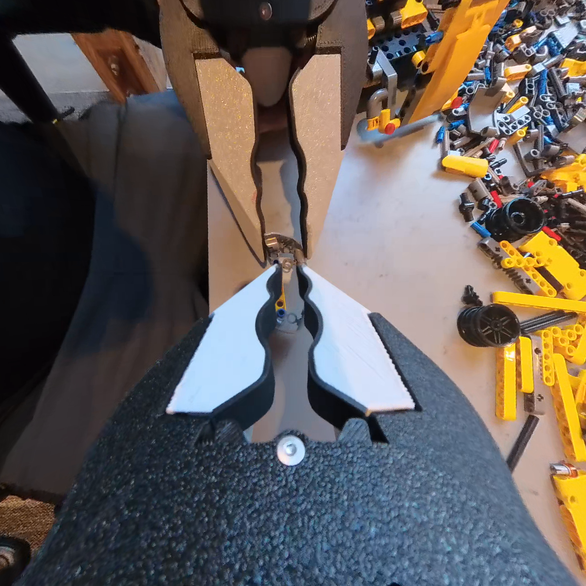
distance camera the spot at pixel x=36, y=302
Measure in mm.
219 mm.
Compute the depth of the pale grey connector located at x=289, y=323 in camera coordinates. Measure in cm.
16.4 cm.
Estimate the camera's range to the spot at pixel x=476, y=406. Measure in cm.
17.7 cm.
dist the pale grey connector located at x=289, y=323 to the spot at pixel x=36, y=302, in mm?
233 mm.
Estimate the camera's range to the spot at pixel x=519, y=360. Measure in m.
0.180 m.
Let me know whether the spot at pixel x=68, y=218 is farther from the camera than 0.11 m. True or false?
True.
